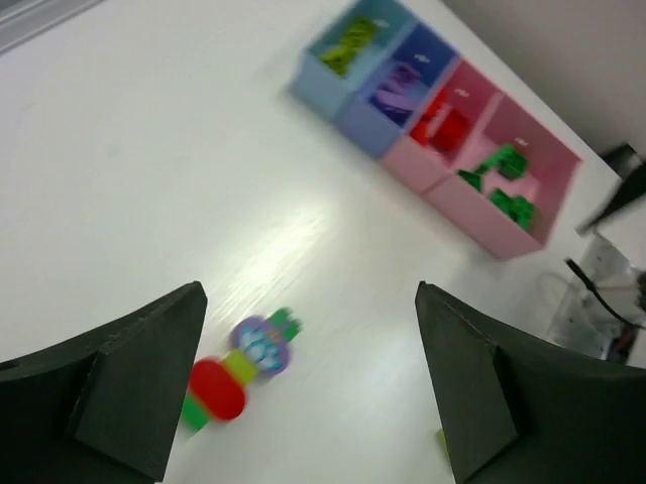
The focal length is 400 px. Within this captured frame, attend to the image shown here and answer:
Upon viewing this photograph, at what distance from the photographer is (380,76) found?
56.2 centimetres

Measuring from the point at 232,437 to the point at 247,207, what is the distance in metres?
0.241

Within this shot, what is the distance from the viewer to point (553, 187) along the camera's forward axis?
55.2cm

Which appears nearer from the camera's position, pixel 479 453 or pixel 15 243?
pixel 479 453

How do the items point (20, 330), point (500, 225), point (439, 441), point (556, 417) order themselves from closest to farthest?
point (556, 417) < point (20, 330) < point (439, 441) < point (500, 225)

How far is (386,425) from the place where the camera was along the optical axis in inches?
17.01

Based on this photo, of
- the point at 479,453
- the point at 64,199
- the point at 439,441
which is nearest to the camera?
the point at 479,453

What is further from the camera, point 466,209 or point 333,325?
point 466,209

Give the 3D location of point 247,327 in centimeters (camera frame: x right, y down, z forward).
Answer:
(-7.7, 8.3, 38.7)

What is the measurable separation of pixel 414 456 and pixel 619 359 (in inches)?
13.64

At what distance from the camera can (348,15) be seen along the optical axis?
51.1cm

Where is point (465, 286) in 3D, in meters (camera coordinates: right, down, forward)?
(0.180, 0.058, 0.512)

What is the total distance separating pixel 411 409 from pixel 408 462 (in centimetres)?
5.4

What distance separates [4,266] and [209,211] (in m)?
0.194

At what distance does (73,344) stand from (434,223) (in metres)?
0.482

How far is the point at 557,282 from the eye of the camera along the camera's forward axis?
560mm

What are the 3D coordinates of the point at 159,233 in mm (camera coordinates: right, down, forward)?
(-176, -9, 416)

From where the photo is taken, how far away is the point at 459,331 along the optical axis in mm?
102

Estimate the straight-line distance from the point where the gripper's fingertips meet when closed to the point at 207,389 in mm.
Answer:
263

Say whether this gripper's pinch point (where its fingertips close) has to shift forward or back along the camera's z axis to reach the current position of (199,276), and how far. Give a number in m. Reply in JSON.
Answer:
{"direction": "forward", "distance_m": 0.267}

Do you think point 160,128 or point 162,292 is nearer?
point 162,292

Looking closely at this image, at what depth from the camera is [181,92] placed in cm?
46.6

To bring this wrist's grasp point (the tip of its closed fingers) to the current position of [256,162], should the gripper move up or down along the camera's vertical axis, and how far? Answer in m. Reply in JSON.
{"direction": "up", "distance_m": 0.113}

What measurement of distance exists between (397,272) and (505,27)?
1.619ft

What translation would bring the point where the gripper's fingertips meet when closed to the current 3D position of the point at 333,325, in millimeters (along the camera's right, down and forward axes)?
(14, 75, 296)

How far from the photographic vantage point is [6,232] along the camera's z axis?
0.374m

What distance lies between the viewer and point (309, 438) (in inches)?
15.96
